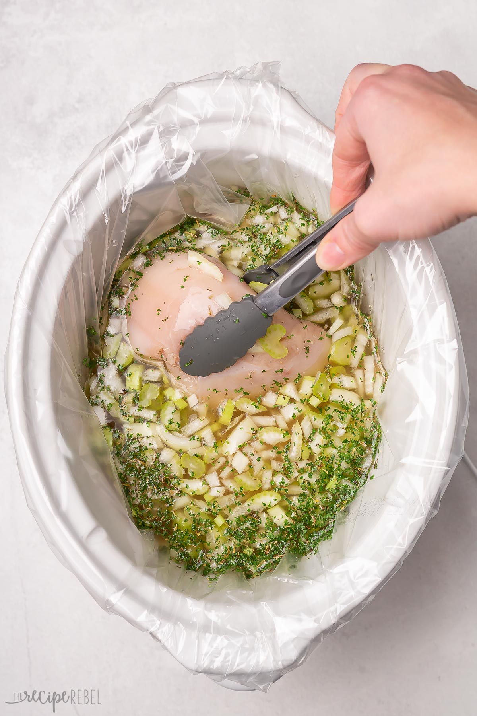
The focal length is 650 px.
- Euclidean distance the raw chicken breast @ (190, 306) to the plastic slow cooker liner @ (71, 433) (mm): 103
- Euclidean distance the gray silicone tongs @ (254, 309) to pixel (448, 532) (mm): 226
- Euclidean distance pixel (359, 451) to pixel (308, 69) (mm): 277
- depth to the raw chicken breast @ (190, 306) (mm): 395
